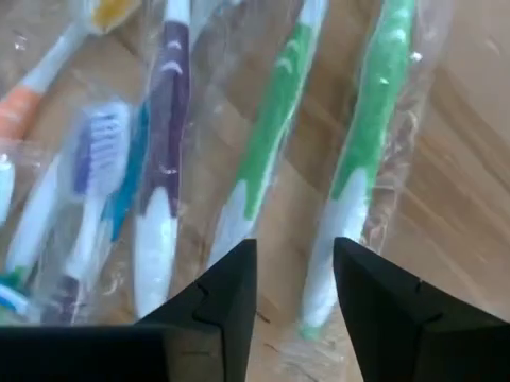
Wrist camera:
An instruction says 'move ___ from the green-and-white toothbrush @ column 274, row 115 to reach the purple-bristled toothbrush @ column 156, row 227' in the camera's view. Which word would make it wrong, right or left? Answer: Right.
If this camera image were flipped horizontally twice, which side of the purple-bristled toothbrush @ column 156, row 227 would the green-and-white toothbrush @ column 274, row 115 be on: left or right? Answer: Right.
